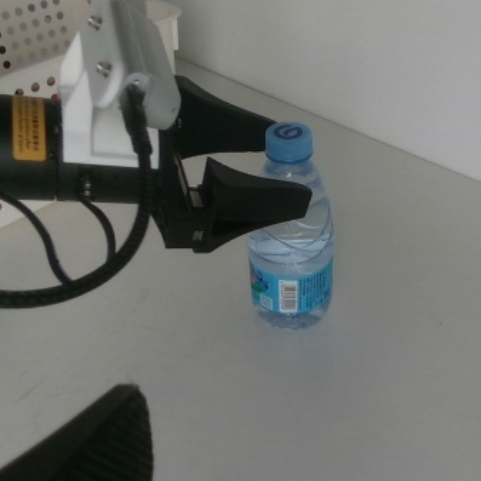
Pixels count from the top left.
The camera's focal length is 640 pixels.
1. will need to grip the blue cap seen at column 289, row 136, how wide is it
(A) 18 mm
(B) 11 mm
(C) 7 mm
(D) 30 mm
D
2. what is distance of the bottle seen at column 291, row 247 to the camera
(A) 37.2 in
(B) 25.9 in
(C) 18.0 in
C
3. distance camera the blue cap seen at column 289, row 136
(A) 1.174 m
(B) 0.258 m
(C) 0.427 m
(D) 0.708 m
C
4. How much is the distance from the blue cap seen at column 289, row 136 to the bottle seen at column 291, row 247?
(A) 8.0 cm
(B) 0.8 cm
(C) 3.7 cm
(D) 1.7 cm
A
